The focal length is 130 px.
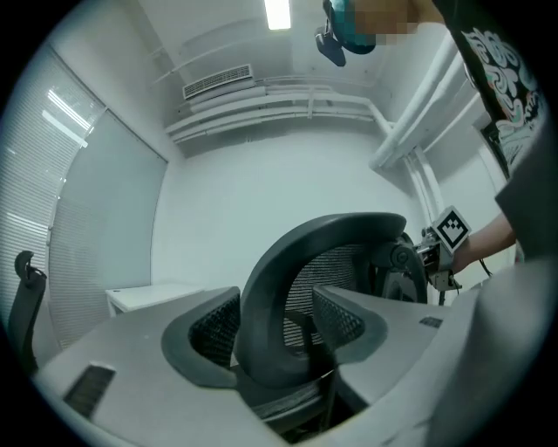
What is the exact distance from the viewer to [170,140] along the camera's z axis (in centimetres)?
140.0

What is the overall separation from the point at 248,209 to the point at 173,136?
1.595m

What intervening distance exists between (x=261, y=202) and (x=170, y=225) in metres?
1.277

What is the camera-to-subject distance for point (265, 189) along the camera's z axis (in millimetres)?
1485

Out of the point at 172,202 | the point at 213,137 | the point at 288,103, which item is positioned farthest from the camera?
the point at 213,137

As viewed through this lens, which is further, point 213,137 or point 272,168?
point 213,137

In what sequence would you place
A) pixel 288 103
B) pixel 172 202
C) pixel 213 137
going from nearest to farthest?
pixel 288 103 < pixel 172 202 < pixel 213 137

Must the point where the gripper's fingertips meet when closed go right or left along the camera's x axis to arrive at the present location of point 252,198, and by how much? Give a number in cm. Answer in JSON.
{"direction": "left", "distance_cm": 29.8}

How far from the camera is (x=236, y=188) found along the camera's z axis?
5.006ft

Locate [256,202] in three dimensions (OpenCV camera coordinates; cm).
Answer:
(-23.7, -22.9, 145.6)

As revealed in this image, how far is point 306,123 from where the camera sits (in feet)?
5.549

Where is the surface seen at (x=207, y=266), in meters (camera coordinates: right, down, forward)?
(-0.795, 0.497, 1.337)

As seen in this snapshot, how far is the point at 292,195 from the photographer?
4.710 ft

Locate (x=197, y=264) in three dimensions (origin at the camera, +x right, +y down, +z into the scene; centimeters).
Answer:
(-93.0, 49.3, 135.1)

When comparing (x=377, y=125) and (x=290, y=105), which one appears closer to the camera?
(x=290, y=105)

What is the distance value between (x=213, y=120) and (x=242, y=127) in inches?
22.31

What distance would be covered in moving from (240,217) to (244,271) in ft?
1.892

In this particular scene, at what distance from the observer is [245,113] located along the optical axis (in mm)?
1332

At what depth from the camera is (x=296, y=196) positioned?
1.427m

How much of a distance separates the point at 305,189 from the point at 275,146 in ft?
2.505

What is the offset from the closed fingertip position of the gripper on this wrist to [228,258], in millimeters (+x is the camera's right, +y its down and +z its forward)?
(-533, 337, 1228)

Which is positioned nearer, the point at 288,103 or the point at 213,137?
the point at 288,103

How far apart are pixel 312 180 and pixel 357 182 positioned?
54.7 cm

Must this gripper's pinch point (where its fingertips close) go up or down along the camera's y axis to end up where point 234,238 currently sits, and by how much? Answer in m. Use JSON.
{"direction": "down", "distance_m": 0.123}

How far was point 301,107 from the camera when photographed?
1.313 metres

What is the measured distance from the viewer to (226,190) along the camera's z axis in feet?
5.034

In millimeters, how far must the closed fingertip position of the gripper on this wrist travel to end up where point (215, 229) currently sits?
1506
